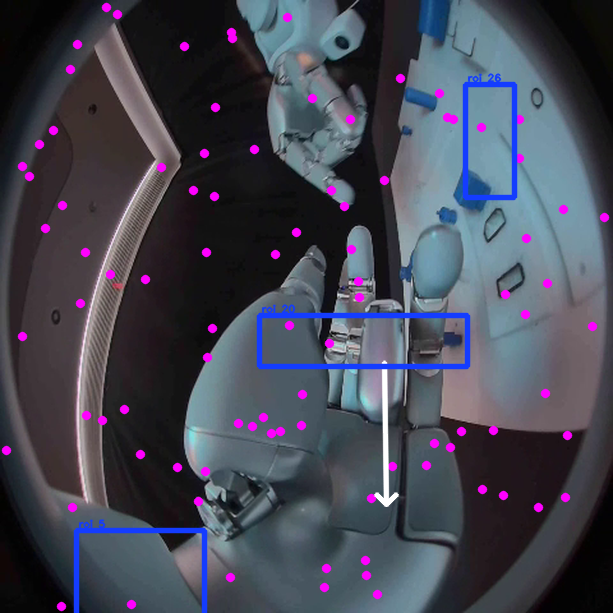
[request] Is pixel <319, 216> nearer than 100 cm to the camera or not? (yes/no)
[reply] Yes
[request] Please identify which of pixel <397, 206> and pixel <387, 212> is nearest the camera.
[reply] Pixel <397, 206>
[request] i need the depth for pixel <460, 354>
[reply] 12.6 cm
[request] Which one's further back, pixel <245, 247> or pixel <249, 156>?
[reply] Pixel <249, 156>
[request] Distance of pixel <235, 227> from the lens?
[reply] 68.8 cm
